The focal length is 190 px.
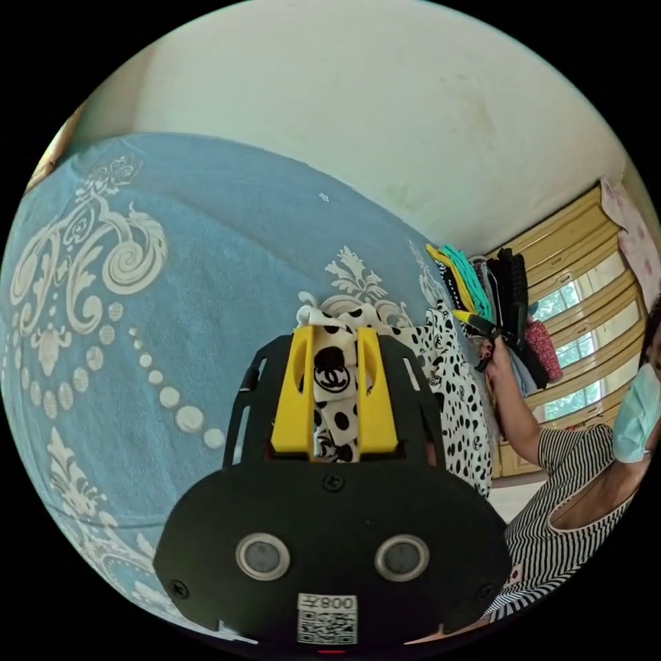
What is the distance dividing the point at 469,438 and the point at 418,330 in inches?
15.64

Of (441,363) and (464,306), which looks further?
(464,306)

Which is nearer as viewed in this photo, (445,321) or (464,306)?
(445,321)

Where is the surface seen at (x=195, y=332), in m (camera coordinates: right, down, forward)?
(-0.140, -0.004, 0.168)

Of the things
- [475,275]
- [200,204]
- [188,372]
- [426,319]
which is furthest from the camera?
[475,275]

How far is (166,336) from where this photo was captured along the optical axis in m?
0.15

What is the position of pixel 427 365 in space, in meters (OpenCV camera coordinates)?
(0.212, 0.066, 0.401)

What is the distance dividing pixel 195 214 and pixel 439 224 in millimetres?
1140

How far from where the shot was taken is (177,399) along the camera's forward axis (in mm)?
138

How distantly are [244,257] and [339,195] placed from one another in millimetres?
393

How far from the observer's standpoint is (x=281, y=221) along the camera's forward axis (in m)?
0.29

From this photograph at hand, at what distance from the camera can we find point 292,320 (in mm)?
244

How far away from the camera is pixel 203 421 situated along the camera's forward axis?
0.15 meters

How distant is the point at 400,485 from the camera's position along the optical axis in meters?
0.04

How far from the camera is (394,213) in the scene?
2.400 ft

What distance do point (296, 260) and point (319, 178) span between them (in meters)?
0.35

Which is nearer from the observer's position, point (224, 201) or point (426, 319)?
point (224, 201)

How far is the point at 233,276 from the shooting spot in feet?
0.70

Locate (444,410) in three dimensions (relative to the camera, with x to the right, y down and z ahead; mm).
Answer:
(269, 180, 400)

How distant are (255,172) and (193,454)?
1.567 ft

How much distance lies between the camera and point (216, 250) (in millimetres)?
207

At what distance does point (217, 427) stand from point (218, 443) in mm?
16

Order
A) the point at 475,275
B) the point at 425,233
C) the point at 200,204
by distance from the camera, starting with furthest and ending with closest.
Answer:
the point at 425,233
the point at 475,275
the point at 200,204
